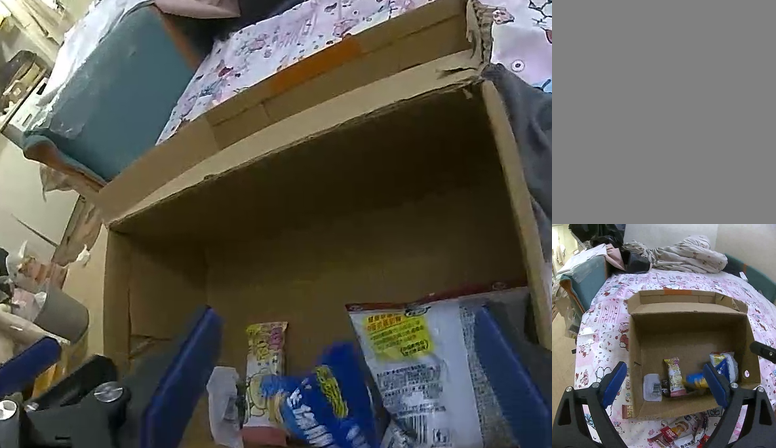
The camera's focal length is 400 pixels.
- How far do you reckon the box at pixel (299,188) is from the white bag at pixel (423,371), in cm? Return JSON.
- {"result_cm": 12.6}
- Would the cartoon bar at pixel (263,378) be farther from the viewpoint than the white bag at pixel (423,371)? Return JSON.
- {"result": true}
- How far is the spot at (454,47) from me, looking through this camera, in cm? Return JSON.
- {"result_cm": 28.3}
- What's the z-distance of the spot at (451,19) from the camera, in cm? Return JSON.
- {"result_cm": 27.2}
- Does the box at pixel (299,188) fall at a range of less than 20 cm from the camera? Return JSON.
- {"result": false}
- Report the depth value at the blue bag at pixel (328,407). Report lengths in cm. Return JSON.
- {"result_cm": 18.9}
